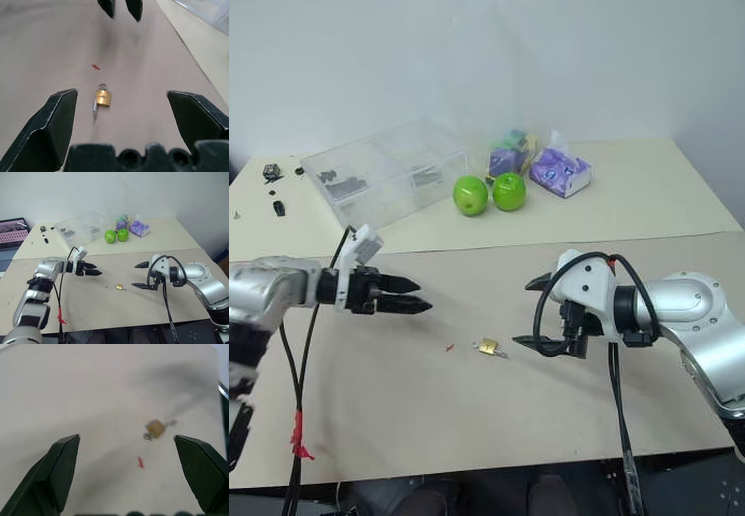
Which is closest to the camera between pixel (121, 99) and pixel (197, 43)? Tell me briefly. Pretty sure it's pixel (121, 99).
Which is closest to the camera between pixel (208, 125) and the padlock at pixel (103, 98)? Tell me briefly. Pretty sure it's pixel (208, 125).
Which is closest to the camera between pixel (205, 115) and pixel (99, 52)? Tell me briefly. Pretty sure it's pixel (205, 115).
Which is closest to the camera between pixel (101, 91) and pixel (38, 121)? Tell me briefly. Pretty sure it's pixel (38, 121).
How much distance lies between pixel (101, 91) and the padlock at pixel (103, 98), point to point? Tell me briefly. The distance is about 1.2cm.
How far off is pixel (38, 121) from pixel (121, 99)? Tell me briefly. That's roughly 17.8cm.
